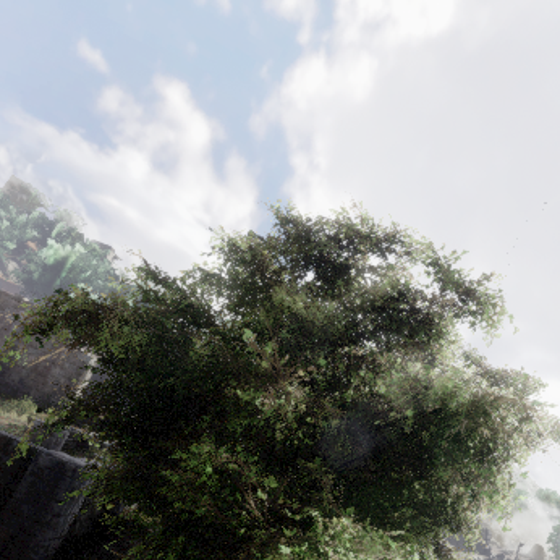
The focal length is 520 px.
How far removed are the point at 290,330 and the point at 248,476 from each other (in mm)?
3843

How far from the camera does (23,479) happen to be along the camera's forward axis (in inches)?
568

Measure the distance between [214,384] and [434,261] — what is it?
3.86m

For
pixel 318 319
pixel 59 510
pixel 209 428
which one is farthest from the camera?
pixel 59 510

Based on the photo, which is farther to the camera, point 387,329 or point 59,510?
point 59,510

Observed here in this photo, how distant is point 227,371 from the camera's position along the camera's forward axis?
6.49m

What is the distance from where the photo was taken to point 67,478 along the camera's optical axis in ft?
47.3

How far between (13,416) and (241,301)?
26.2 m

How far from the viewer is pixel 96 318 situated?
8.08 metres

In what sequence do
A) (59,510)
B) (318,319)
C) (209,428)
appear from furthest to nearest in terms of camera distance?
(59,510)
(318,319)
(209,428)

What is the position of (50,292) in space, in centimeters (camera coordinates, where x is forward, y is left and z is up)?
(7782, 3047, -266)

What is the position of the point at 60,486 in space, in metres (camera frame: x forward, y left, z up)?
(14.36, 5.72, -5.65)

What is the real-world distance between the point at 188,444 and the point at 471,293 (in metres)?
4.64

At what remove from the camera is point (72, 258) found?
79.6 meters

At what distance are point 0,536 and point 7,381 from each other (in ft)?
78.7

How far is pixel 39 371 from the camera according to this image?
3598 cm

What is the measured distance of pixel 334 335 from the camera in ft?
27.3

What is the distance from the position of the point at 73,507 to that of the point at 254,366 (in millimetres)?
11229

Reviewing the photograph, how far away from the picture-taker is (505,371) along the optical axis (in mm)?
17534

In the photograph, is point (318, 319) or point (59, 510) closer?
point (318, 319)

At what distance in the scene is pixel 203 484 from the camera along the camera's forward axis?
16.5 feet

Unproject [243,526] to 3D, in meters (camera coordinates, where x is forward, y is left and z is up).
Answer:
(4.48, 0.31, -2.23)
